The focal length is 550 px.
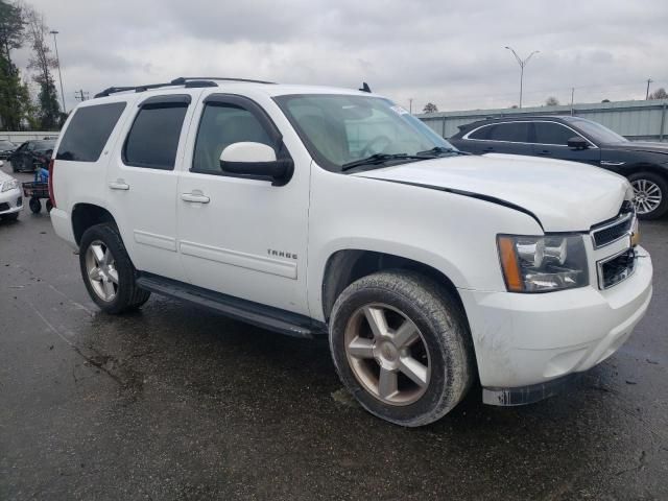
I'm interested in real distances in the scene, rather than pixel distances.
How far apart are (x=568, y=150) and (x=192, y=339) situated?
24.0 ft

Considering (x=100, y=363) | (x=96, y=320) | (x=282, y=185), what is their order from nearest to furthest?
(x=282, y=185) → (x=100, y=363) → (x=96, y=320)

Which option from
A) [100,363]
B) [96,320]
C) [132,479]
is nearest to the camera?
[132,479]

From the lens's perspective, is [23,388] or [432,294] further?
[23,388]

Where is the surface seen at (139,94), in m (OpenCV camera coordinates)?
(-1.60, -1.28, 4.52)

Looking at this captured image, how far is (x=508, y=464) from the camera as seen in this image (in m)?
2.63

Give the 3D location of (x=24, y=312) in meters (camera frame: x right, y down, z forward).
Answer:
(-2.92, 0.59, 5.20)

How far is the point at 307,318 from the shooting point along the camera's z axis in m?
3.41

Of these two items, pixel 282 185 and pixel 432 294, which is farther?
pixel 282 185

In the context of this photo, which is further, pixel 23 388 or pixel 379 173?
pixel 23 388

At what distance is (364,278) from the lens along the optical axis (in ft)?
9.75

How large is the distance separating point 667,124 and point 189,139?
20664 millimetres

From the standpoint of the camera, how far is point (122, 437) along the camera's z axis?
9.69ft

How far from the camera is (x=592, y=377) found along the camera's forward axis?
3508 millimetres

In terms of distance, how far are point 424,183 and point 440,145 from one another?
4.63ft

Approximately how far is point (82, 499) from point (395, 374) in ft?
5.24

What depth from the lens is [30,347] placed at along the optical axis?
14.2ft

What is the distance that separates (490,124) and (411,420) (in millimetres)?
8223

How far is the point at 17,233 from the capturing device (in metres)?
10.3

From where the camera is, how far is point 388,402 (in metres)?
2.97

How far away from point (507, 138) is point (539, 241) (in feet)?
26.1

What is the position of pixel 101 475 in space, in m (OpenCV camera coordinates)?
(-1.11, 1.07, 2.63)

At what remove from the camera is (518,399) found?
102 inches
